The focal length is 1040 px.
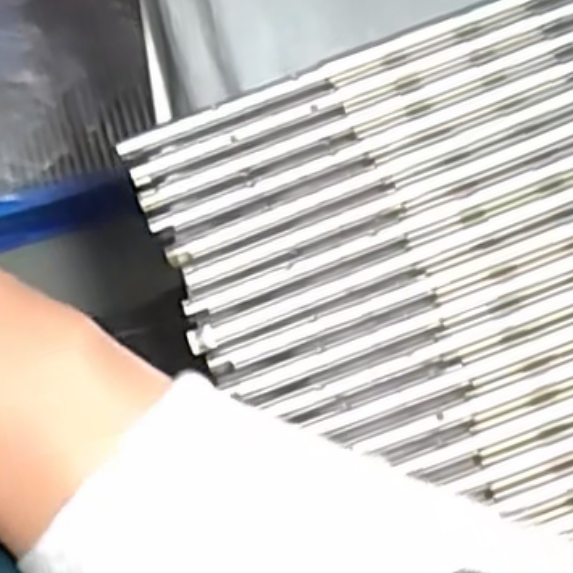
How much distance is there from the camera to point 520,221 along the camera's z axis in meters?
0.328

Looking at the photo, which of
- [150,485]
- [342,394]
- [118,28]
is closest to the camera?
[150,485]

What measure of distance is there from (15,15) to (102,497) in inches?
36.21

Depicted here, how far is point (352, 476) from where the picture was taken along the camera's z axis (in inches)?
10.74

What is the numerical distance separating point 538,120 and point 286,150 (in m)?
0.083

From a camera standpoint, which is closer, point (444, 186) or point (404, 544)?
point (404, 544)

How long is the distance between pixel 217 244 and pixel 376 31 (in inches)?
3.64

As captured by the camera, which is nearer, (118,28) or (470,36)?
(470,36)

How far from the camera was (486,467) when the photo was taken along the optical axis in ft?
1.007

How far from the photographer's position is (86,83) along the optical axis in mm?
1022

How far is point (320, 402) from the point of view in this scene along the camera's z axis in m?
0.315

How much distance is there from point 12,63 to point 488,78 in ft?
2.568

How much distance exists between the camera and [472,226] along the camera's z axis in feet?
1.076

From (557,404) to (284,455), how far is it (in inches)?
3.64

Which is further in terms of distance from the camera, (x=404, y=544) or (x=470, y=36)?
(x=470, y=36)

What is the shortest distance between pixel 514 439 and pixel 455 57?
12.8cm

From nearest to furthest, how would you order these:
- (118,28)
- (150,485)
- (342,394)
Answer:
(150,485), (342,394), (118,28)

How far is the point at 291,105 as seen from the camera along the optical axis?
342 millimetres

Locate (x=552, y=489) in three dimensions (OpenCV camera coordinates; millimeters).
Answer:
(78, 59, 303)

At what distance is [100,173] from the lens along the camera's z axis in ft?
3.332

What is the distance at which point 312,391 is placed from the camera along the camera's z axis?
316 millimetres

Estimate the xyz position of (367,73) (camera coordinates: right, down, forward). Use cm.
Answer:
(2.7, -7.2, 34.5)

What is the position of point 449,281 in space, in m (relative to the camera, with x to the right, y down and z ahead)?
(0.051, -0.002, 0.324)
